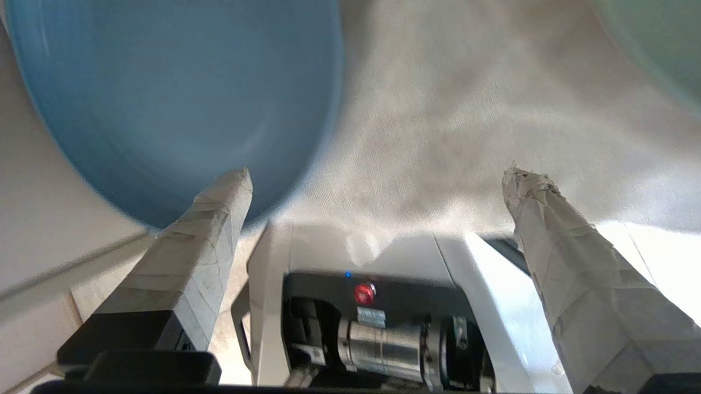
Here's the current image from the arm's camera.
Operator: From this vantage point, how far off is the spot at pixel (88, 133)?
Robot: 21.2 centimetres from the camera.
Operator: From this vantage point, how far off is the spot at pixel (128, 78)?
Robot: 20.9 centimetres from the camera.
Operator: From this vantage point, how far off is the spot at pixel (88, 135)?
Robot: 21.2 centimetres from the camera.
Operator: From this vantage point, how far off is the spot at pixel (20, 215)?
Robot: 22.0 centimetres from the camera.
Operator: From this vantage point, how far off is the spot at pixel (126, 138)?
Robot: 21.6 centimetres from the camera.
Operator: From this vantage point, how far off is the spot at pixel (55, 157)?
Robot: 23.7 centimetres from the camera.
